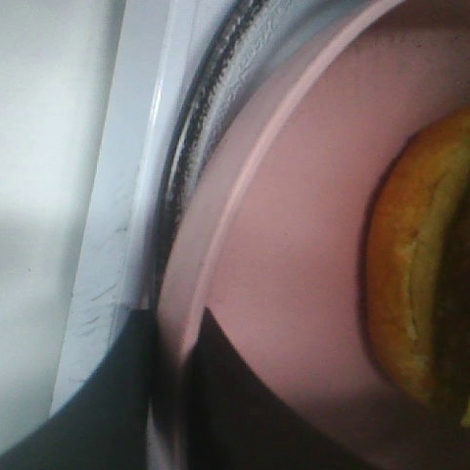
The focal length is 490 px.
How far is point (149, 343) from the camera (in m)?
0.099
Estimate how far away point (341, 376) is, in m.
0.166
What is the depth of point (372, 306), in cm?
16.2
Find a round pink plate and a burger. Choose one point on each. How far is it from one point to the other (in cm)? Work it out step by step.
Round pink plate: at (291, 244), depth ≈ 15.1 cm
Burger: at (428, 274), depth ≈ 14.9 cm
Gap across the image ≈ 4.1 cm
Depth gap = 15.1 - 14.9 = 0.2 cm
Straight-line distance = √(gap across the image² + depth gap²) = √(4.1² + 0.2²) = 4.1 cm
